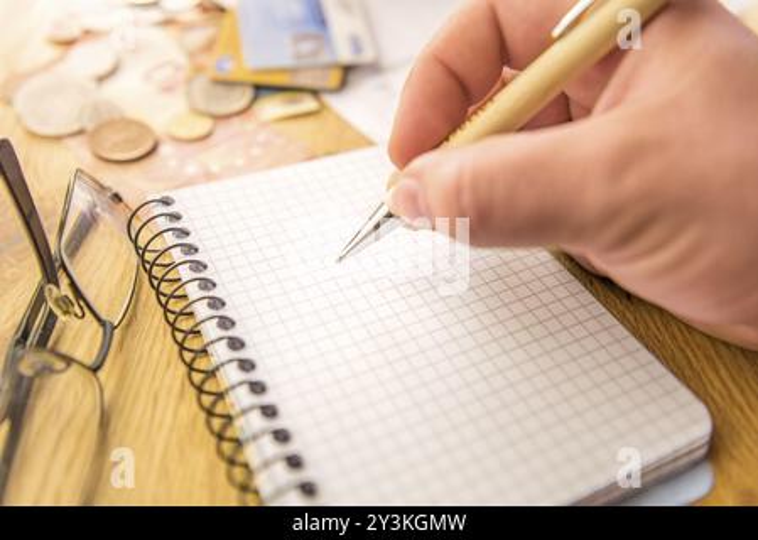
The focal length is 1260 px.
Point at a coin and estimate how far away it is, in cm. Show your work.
Position in the image: (53, 103)
Edge pixels: (17, 112), (95, 91)
Size in pixels = sqrt((95 - 17)^2 + (112 - 91)^2) = 81 px
Real size: about 2.5 cm
Depth = focal length * real size / size in pixels = 1260 * 2.5 / 81 = 38.9 cm
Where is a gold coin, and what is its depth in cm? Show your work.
Position in the image: (122, 140)
Edge pixels: (88, 140), (156, 139)
Size in pixels = sqrt((156 - 88)^2 + (140 - 139)^2) = 68 px
Real size: about 2.1 cm
Depth = focal length * real size / size in pixels = 1260 * 2.1 / 68 = 38.9 cm
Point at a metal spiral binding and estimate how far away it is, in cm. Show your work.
Position in the image: (194, 348)
Edge pixels: (144, 203), (276, 496)
Size in pixels = sqrt((276 - 144)^2 + (496 - 203)^2) = 321 px
Real size: about 8.3 cm
Depth = focal length * real size / size in pixels = 1260 * 8.3 / 321 = 32.6 cm
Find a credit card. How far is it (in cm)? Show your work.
Position in the image: (264, 76)
Edge pixels: (215, 49), (338, 88)
Size in pixels = sqrt((338 - 215)^2 + (88 - 49)^2) = 129 px
Real size: about 4.3 cm
Depth = focal length * real size / size in pixels = 1260 * 4.3 / 129 = 42.0 cm
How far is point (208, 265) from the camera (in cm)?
32.9
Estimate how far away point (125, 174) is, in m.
0.377
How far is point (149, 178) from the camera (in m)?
0.376
